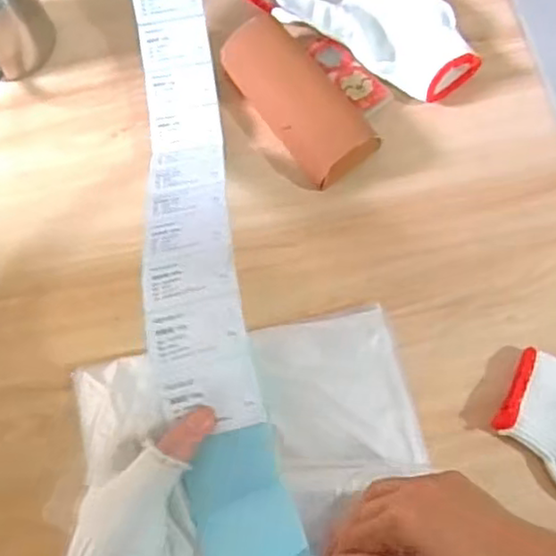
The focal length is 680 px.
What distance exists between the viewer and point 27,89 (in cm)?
63.8

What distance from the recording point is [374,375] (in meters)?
0.514

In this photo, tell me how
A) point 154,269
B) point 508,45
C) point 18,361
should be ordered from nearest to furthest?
1. point 154,269
2. point 18,361
3. point 508,45

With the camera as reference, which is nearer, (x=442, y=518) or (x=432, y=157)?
(x=442, y=518)

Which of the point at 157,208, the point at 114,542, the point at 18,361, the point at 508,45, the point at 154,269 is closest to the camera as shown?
the point at 114,542

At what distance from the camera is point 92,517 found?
376mm

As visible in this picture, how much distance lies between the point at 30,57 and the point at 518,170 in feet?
1.484

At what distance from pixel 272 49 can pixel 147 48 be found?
0.119 metres

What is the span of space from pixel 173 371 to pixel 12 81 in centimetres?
38.2

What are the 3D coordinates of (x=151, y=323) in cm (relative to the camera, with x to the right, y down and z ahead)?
(-7.6, 2.7, 41.3)

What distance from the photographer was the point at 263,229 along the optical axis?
1.832ft

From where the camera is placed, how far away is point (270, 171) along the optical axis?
582 mm

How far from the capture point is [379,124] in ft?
1.970

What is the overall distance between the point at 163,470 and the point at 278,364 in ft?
0.581

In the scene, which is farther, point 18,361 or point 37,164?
point 37,164

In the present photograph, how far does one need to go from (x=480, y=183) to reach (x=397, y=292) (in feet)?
0.399

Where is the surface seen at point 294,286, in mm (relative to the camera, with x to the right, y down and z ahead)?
(13, 7, 547)

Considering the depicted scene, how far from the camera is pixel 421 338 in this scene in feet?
1.723

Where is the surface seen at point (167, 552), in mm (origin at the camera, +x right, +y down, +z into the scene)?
(-62, 155, 387)

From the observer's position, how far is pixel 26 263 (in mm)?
576

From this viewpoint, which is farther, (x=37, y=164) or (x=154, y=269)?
(x=37, y=164)

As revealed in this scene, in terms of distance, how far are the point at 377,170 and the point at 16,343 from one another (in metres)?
0.331

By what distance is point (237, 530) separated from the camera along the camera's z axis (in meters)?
0.402
